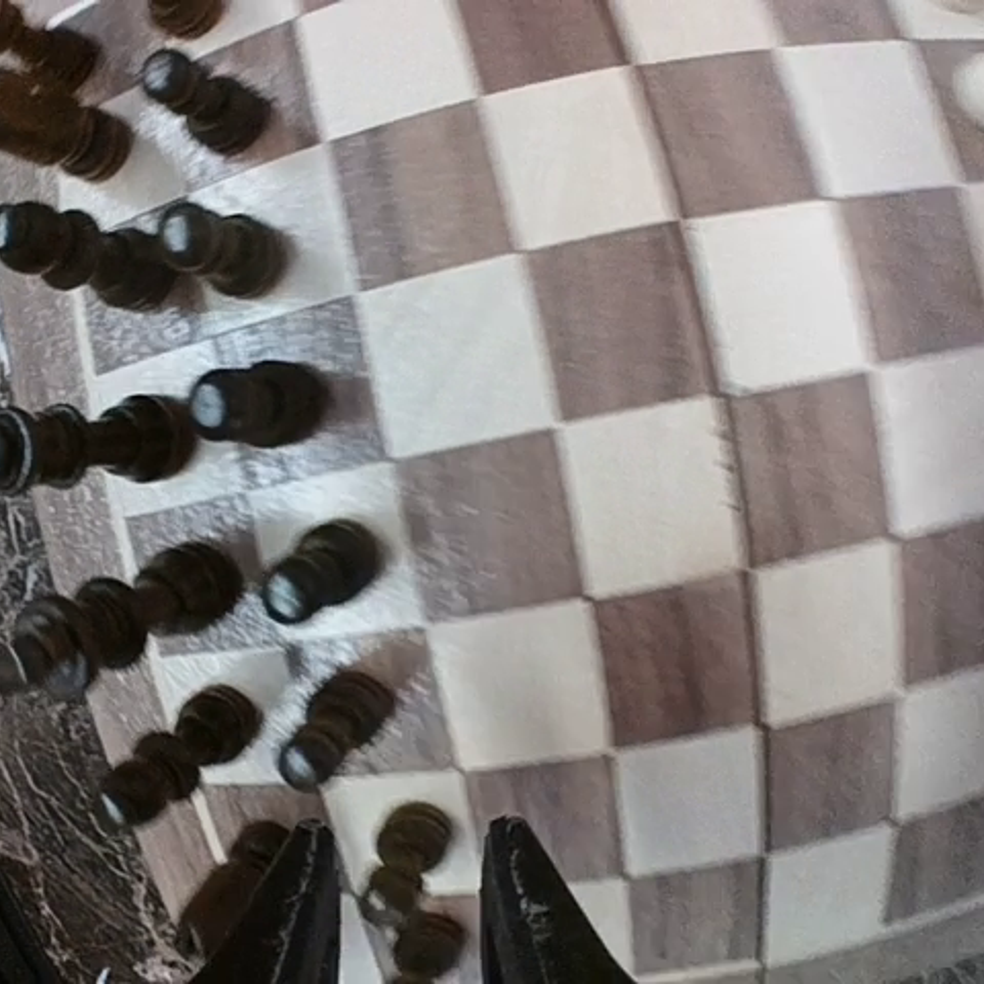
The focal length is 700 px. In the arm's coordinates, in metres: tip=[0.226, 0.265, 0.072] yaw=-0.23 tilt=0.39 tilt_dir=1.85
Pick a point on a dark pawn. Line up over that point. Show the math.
Dark pawn: pixel (351, 706)
Going straight down, the gripper lands at: (448, 744)
Error right in the picture ≈ -0.016 m
Error up in the picture ≈ 0.011 m
Picture right, in the arm's axes = (cos(yaw), sin(yaw)) = (cos(-0.23), sin(-0.23)) = (0.974, -0.228)
Picture up, in the arm's axes = (-sin(yaw), cos(yaw)) = (0.228, 0.974)
Move = error right × picture right + error up × picture up = -0.016 × (0.974, -0.228) + 0.011 × (0.228, 0.974) = (-0.013, 0.014) m
New position = tip + move = (0.226, 0.265) + (-0.013, 0.014) = (0.213, 0.279) m
Length of the move = √((-0.013)² + 0.014²) = 0.019 m
Lined up to begin with (within 0.02 m)? 0.019 < 0.02, so yes
